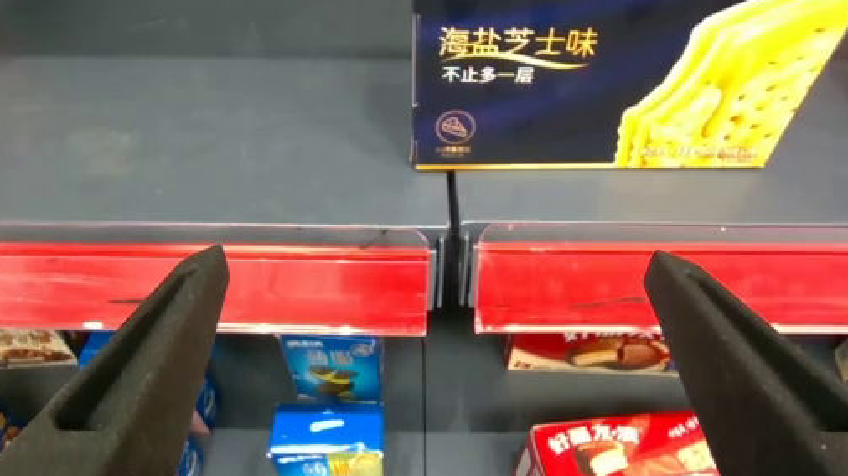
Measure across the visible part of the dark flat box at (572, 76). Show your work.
True size ≈ 15.6 cm
Opposite edges: (413, 76), (818, 76)
Apparent size = 818 - 413 = 405 px
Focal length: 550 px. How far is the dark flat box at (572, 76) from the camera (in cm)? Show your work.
Distance = focal length · true size / apparent size = 550 · 15.6 / 405 = 21.2 cm
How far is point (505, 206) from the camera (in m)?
0.234
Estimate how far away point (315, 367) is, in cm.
54.3
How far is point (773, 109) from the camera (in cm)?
22.2
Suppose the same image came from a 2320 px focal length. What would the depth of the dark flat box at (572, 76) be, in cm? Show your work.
Distance = focal length · true size / apparent size = 2320 · 15.6 / 405 = 89.4 cm
